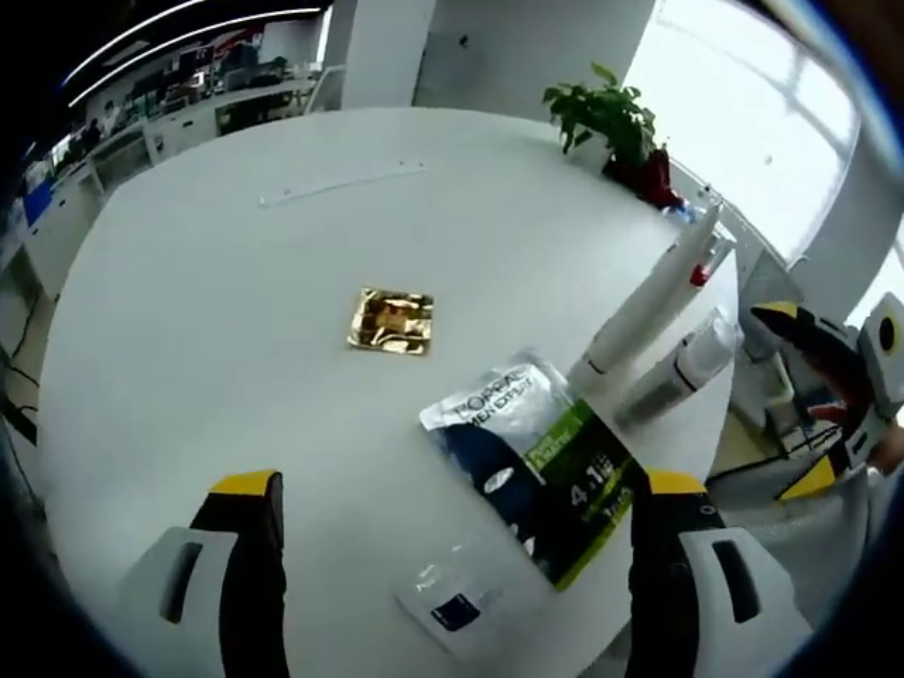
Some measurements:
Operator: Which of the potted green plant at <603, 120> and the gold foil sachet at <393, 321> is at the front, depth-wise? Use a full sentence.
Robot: Comparing the potted green plant at <603, 120> and the gold foil sachet at <393, 321>, the smaller distance from the camera belongs to the gold foil sachet.
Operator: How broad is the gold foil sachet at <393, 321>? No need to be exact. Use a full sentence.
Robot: The real-world width of the gold foil sachet at <393, 321> is close to 6 cm.
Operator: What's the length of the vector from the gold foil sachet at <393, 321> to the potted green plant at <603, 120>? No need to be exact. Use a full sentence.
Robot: The estimated distance from the potted green plant at <603, 120> to the gold foil sachet at <393, 321> is 82 cm.
